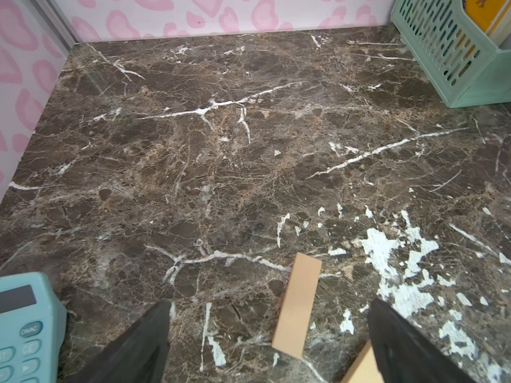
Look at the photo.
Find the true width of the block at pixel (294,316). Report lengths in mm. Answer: 29mm
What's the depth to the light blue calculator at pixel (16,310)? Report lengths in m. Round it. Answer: 0.20m
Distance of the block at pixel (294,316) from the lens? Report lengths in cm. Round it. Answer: 21cm
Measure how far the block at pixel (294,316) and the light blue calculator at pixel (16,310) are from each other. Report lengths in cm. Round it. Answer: 26cm
